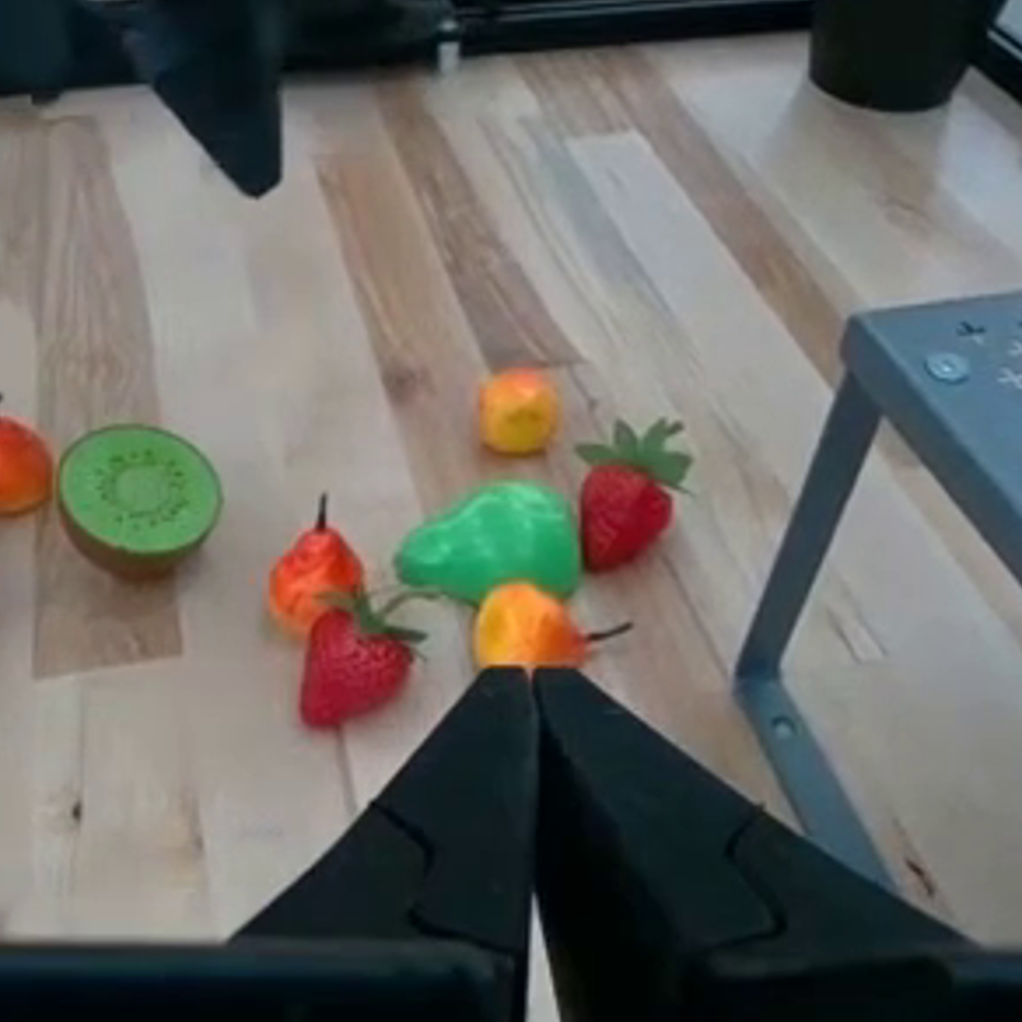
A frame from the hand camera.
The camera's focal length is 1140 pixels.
The span of the halved green kiwi from edge to edge is 0.05 m.
The green pear appears at a camera distance of 0.37 m.
In the real scene, the halved green kiwi at column 138, row 484 and the green pear at column 505, row 537 are separated by 0.12 m, point to point.
